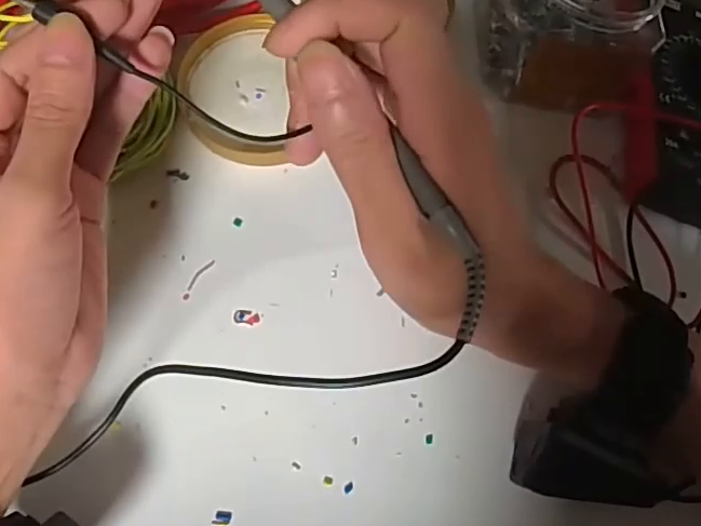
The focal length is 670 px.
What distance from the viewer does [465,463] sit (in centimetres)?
29.0

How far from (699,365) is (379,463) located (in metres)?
0.148

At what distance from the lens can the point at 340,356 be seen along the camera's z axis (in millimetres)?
303

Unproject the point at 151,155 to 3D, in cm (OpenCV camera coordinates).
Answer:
(-9.6, -5.4, 31.5)

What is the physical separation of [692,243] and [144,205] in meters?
0.293

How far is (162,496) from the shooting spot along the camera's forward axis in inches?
10.86

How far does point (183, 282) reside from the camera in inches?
12.03

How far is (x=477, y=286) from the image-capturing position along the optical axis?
0.689 feet

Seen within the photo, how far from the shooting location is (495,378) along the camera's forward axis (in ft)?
0.992

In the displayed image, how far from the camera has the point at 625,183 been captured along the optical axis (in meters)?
0.334

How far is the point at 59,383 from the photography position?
0.208 metres

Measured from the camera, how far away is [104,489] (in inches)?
10.81

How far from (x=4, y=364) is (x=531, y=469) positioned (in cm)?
20.7

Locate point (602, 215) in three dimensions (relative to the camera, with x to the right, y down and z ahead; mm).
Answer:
(135, -28, 334)

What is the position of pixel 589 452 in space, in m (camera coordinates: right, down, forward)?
(0.103, 0.073, 0.257)
